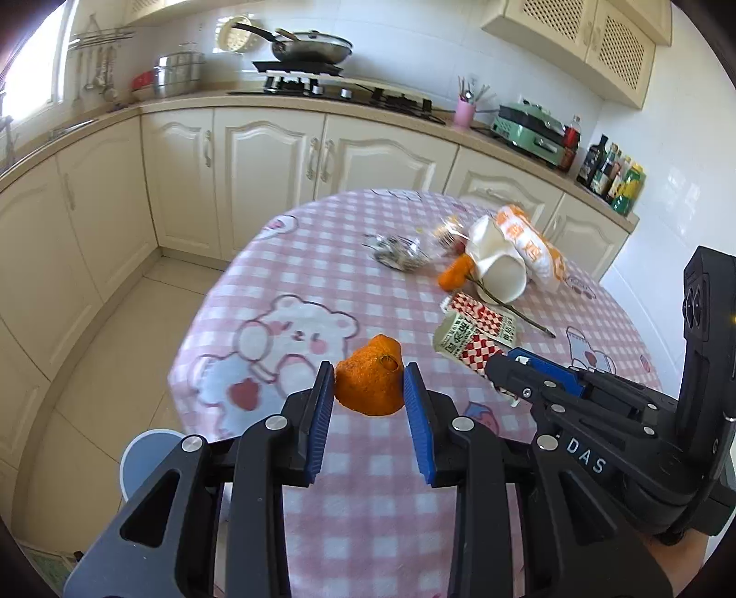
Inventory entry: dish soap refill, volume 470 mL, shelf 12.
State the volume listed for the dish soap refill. The dish soap refill is listed at 470 mL.
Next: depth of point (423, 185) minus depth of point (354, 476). I'd say 0.686 m.
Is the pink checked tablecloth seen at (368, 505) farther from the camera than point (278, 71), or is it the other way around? Point (278, 71) is the farther one.
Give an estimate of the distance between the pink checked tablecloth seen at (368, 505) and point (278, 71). 1.147 m
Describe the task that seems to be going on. A gripper seems to be picking up or moving a small orange object over a cluttered table.
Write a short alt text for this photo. Robot gripper holding an orange object in a kitchen
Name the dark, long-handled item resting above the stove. A frying pan
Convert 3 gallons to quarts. Three gallons is equal to 12 quarts.
